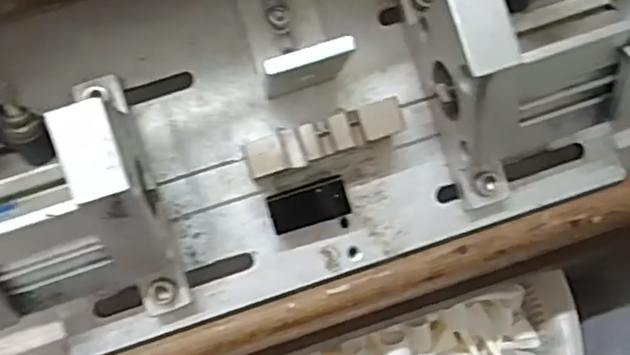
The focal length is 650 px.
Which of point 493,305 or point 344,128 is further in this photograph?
point 493,305

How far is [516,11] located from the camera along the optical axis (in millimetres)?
259

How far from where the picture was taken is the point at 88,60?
0.301 meters

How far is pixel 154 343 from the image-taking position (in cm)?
30.3

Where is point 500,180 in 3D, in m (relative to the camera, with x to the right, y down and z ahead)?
(0.086, 0.001, 0.303)

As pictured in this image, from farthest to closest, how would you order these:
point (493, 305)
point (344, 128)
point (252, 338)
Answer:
point (493, 305) → point (252, 338) → point (344, 128)

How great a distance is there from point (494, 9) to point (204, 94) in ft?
0.446

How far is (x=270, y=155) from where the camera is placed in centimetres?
27.6

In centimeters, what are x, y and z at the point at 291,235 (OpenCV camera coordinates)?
(-1.1, 2.8, 30.8)

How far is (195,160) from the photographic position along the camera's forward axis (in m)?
0.305

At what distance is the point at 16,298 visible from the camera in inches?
10.07

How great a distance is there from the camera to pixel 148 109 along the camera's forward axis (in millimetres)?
303

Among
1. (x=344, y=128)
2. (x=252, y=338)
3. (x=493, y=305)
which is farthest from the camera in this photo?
(x=493, y=305)

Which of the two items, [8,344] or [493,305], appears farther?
[493,305]

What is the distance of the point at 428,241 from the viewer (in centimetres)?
31.3

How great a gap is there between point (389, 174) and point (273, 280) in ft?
0.247

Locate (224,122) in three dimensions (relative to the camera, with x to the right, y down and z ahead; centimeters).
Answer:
(-4.3, -2.6, 30.7)

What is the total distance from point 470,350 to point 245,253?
9.54 inches

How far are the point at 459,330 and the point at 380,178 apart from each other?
209mm

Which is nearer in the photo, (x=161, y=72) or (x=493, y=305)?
(x=161, y=72)

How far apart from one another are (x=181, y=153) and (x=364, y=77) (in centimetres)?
9.6

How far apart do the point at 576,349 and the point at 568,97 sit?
27.0 centimetres

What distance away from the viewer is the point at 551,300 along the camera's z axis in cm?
49.8
